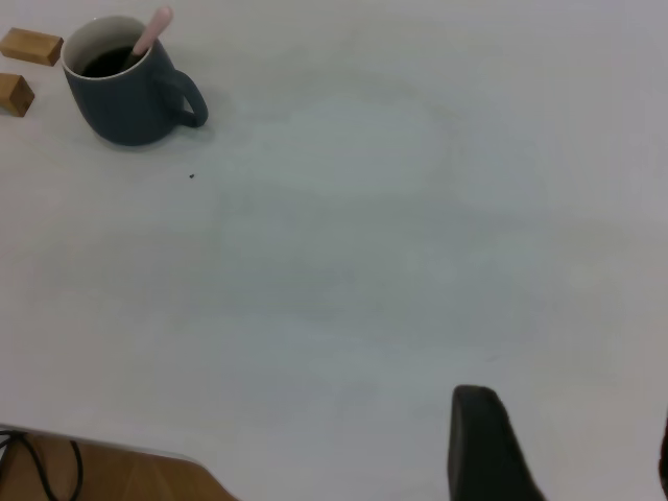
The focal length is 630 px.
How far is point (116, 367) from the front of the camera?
504 mm

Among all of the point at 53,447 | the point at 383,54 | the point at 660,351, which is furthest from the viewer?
the point at 53,447

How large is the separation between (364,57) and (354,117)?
8.3 centimetres

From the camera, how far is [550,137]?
1.978 feet

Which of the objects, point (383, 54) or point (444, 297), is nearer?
point (444, 297)

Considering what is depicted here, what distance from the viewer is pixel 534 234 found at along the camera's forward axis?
549 mm

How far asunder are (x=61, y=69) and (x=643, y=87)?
0.594 m

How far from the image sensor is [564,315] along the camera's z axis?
0.510 metres

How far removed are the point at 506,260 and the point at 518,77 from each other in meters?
0.215

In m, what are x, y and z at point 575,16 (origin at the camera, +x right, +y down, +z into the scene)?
(0.264, -0.257, 0.686)

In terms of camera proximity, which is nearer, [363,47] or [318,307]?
[318,307]

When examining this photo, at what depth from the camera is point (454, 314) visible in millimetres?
514

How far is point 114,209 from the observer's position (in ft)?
1.910

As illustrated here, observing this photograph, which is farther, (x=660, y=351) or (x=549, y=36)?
(x=549, y=36)

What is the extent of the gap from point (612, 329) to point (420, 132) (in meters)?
0.248

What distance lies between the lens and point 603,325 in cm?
50.4

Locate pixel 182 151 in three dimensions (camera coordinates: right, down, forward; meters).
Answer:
(-0.141, -0.100, 0.613)

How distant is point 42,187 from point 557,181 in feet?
1.558

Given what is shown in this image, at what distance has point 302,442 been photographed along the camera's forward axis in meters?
0.468

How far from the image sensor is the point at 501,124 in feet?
2.011

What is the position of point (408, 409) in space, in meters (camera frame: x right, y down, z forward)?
(0.060, 0.115, 0.476)

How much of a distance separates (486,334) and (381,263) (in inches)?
4.11

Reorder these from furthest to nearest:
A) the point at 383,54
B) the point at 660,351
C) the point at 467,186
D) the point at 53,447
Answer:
the point at 53,447 → the point at 383,54 → the point at 467,186 → the point at 660,351
